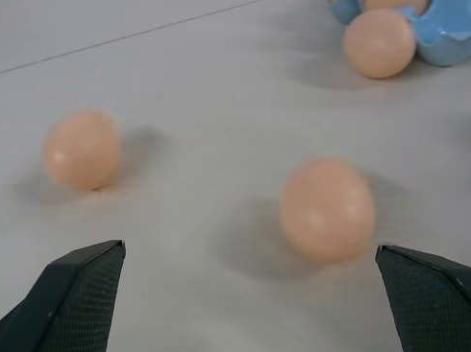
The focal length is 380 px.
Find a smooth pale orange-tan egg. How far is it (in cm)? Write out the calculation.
Location: (328, 213)
Opposite edges: (280, 211), (375, 211)
Size in pixels = 375 - 280 = 95 px
Real size ≈ 3.9 cm
Depth = focal length * real size / size in pixels = 380 * 3.9 / 95 = 15.6 cm
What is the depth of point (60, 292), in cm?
6.8
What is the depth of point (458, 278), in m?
0.073
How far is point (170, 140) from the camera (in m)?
0.238
